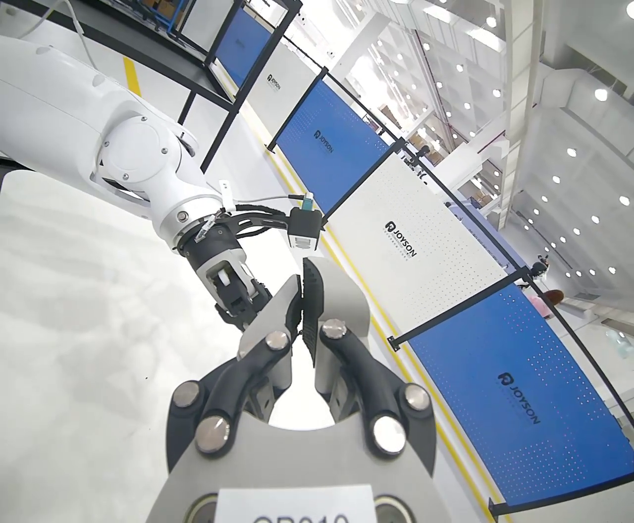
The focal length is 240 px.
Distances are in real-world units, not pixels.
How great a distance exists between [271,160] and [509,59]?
357.5cm

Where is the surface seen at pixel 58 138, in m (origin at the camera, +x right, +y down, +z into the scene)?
(-0.211, -0.107, 0.188)

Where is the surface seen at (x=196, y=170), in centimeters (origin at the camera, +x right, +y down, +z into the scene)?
(-12.4, -10.2, 26.3)

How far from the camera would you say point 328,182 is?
215.4 centimetres

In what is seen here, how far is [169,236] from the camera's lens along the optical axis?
0.247 m

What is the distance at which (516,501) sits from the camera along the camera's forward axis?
4.960 feet

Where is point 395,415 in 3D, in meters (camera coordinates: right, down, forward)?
(0.023, 0.040, 0.063)

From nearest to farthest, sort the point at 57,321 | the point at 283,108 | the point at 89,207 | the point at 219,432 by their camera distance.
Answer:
1. the point at 219,432
2. the point at 57,321
3. the point at 89,207
4. the point at 283,108

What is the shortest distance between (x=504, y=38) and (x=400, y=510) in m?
5.162

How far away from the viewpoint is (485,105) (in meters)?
4.100

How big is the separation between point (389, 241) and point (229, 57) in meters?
2.453

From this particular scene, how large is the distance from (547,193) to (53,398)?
23.358 ft

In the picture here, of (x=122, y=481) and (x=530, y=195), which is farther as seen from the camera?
(x=530, y=195)

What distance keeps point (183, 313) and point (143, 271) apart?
0.089m

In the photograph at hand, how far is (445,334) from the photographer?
5.851ft

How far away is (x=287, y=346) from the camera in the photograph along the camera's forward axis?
0.271 ft

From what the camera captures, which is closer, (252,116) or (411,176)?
(411,176)

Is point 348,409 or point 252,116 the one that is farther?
point 252,116

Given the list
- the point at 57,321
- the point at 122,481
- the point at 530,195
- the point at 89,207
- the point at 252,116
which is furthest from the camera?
the point at 530,195

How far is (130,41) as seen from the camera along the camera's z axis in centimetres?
51.9

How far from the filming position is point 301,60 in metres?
2.087

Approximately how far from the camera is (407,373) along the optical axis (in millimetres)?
1957

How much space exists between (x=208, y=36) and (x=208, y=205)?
10.499 feet
